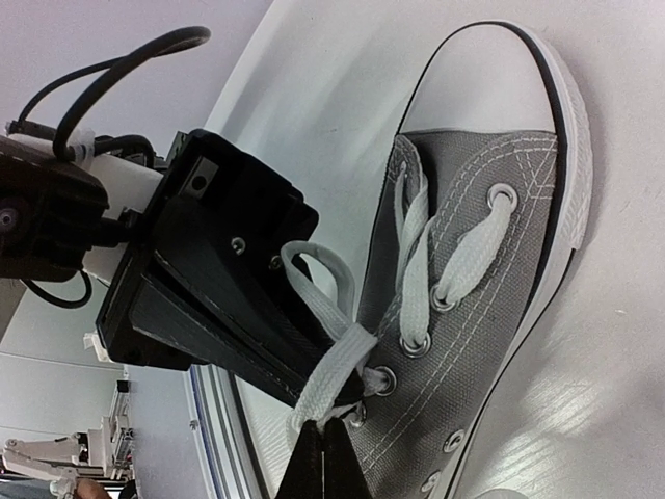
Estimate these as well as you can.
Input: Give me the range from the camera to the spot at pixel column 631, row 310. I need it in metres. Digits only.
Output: 0.090
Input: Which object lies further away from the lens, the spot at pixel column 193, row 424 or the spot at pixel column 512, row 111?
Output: spot at pixel column 193, row 424
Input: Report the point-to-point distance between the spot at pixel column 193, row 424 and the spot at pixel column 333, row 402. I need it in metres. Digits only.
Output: 0.298
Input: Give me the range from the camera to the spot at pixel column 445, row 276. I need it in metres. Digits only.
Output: 0.096
